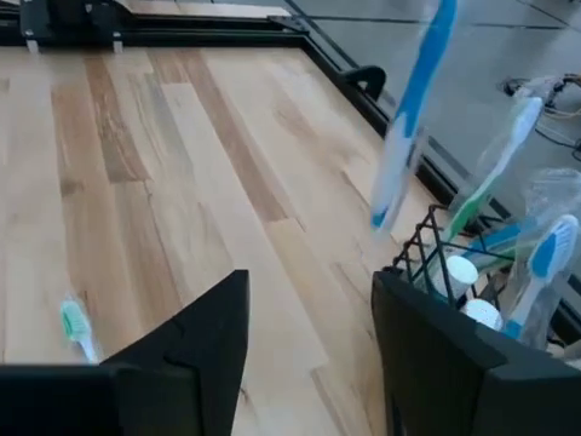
- I want to know the distance between the gripper fingertips and the toothbrush at pixel (554, 248).
A. 346mm B. 132mm C. 561mm D. 214mm
- B
